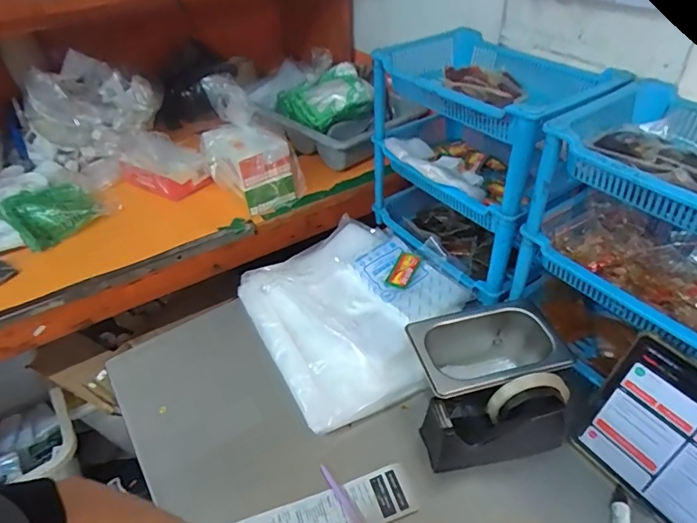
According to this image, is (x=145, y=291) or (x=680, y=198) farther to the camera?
(x=145, y=291)

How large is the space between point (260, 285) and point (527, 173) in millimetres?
427

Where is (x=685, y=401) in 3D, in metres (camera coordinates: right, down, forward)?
(0.335, 0.140, 0.471)

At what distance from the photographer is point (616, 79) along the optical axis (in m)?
0.59

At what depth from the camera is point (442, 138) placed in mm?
867

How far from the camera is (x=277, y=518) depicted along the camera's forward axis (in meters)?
0.52

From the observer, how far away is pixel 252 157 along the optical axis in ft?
2.93

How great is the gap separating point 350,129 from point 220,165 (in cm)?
31.5

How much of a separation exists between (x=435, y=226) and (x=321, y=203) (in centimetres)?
26.4

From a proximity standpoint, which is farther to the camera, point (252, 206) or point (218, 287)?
point (218, 287)

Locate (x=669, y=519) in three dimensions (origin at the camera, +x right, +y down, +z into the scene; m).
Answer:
(0.333, 0.268, 0.491)

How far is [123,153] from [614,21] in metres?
0.91

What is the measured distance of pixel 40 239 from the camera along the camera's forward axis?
0.95 m

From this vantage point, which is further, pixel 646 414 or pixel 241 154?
pixel 241 154

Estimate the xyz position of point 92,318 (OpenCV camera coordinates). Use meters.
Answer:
(-0.475, 0.106, 0.878)

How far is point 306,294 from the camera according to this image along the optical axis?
2.337 feet

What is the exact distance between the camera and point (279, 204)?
97.1 cm

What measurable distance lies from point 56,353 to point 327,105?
838 millimetres

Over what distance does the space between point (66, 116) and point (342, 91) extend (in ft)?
2.08

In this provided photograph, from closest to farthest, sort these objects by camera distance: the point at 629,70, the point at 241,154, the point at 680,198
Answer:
1. the point at 680,198
2. the point at 629,70
3. the point at 241,154

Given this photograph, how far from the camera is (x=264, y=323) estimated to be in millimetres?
687

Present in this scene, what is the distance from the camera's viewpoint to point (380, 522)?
509 mm

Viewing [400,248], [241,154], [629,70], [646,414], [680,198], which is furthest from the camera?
[241,154]
